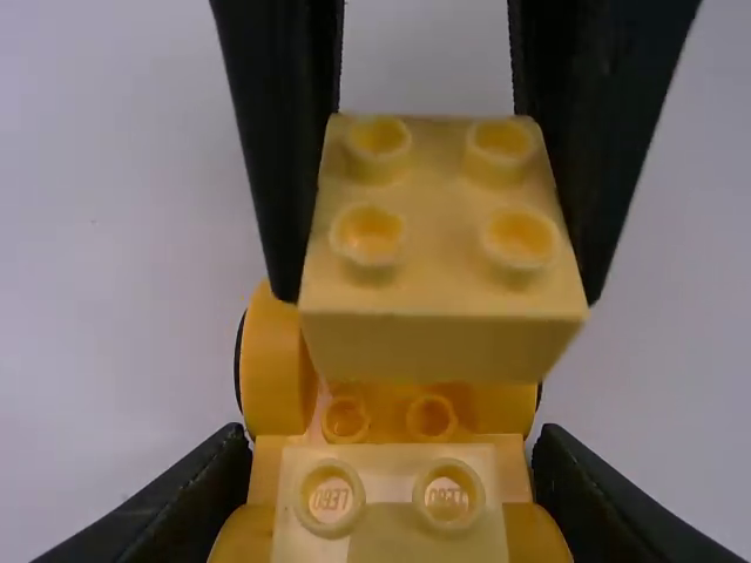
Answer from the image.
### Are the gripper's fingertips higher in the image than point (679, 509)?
Yes.

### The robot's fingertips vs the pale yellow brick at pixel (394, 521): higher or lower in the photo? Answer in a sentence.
In the photo, the robot's fingertips appear higher than the pale yellow brick at pixel (394, 521).

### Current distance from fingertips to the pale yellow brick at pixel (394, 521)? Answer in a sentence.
Measured at the fingertips, my distance to the pale yellow brick at pixel (394, 521) is 3.0 centimetres.

